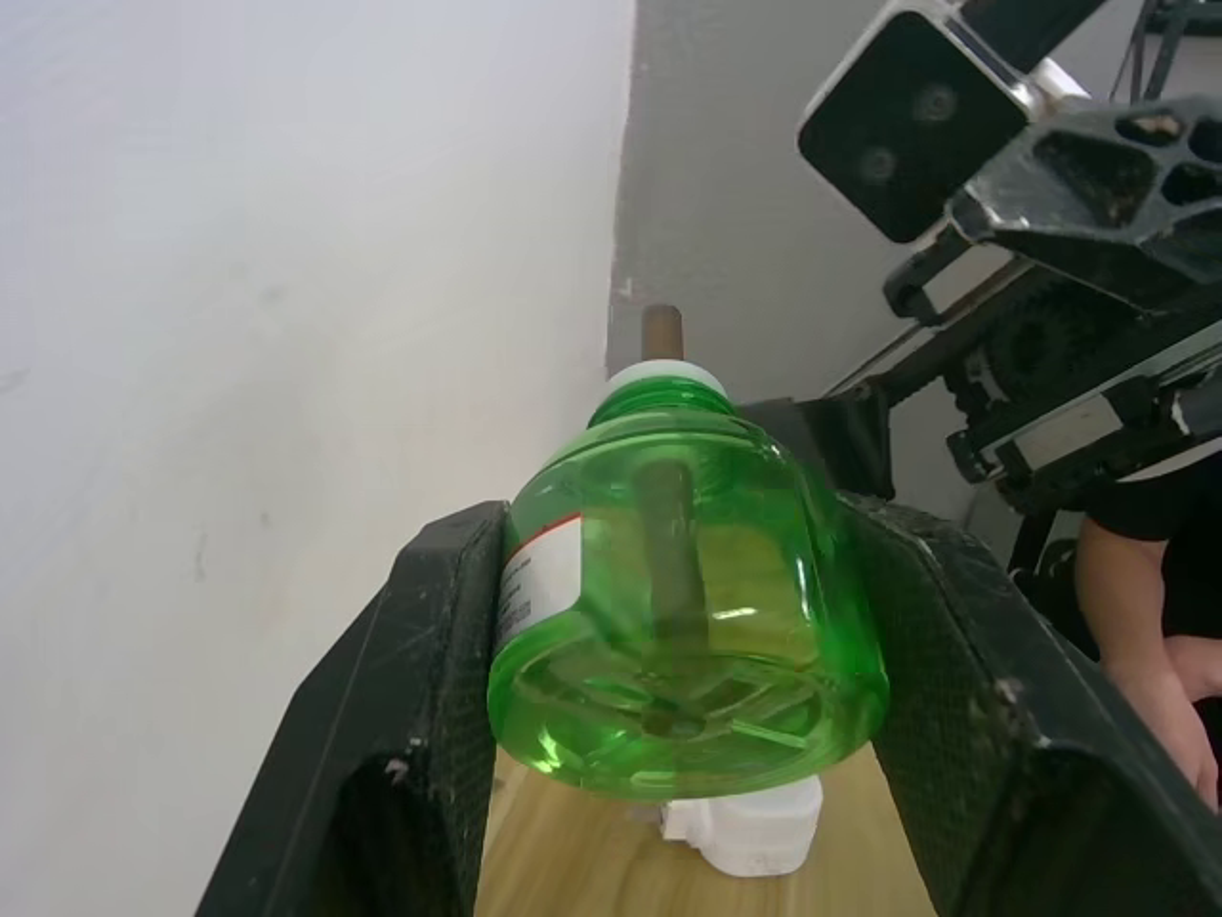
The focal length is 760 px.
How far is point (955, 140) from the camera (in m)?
0.146
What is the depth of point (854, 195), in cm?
16.1
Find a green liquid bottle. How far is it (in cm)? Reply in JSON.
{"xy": [690, 648], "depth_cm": 6.9}
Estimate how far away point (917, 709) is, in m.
0.073
